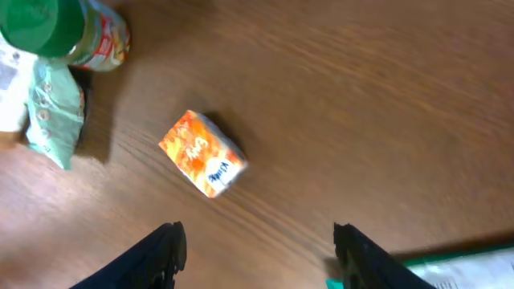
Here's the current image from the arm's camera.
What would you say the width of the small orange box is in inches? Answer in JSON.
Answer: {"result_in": 2.2}
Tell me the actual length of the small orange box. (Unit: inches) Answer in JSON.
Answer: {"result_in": 3.1}
